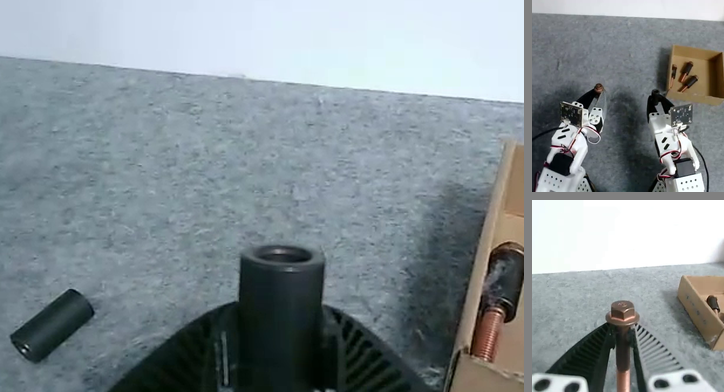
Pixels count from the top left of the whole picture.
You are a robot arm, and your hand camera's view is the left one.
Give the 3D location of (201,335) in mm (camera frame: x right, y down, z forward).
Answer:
(-12, 28, 107)

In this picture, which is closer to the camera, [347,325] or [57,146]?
[347,325]

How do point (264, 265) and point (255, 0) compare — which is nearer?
point (264, 265)

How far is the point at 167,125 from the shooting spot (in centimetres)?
42.2

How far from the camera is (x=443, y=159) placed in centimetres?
36.0

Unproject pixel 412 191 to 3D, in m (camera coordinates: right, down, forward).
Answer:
(0.096, -0.003, 0.334)

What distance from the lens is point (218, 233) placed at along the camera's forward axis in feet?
1.03

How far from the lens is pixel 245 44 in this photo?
46.5 centimetres

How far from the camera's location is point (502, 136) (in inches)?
14.93

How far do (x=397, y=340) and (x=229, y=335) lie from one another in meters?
0.15

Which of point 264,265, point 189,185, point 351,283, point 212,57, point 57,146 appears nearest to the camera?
point 264,265

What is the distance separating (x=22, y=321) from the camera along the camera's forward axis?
0.27m

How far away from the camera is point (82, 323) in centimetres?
26.0

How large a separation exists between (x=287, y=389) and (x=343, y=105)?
34.5cm

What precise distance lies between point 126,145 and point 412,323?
0.825 ft

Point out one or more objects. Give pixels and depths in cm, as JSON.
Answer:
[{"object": "sleeve", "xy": [280, 329], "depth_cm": 10.7}]

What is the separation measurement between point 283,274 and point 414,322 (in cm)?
16.6

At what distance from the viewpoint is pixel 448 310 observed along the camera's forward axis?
0.25 meters
